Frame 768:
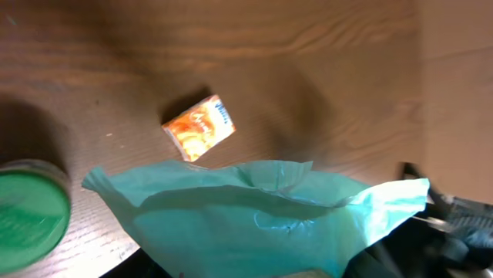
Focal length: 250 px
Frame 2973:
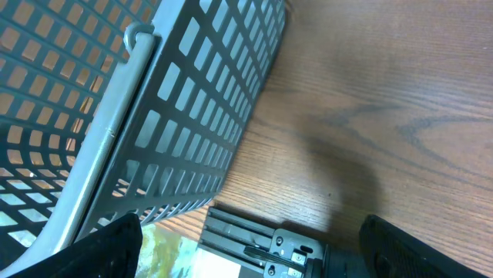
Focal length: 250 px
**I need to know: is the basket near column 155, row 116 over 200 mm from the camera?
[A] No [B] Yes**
[A]

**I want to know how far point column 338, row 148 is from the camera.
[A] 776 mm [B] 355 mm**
[B]

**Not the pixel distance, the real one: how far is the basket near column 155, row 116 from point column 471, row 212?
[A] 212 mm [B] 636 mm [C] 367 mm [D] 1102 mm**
[C]

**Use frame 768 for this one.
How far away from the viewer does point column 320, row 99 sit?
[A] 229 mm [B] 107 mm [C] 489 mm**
[C]

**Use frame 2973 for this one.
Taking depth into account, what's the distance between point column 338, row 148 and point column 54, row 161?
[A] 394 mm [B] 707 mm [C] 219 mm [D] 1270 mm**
[A]

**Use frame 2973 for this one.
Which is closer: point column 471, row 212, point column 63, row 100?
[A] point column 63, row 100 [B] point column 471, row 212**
[B]

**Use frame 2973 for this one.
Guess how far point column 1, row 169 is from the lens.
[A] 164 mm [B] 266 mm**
[B]

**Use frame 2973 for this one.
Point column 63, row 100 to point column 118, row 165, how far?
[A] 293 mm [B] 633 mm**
[A]

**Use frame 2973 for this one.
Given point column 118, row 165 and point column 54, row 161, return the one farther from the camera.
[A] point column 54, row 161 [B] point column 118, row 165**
[A]

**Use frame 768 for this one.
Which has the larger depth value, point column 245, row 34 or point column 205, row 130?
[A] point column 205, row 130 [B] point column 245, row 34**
[B]

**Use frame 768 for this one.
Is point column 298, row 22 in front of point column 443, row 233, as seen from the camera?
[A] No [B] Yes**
[A]

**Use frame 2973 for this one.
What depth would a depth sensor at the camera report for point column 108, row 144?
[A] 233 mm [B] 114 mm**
[B]

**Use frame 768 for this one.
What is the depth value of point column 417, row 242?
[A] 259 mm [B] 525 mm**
[A]

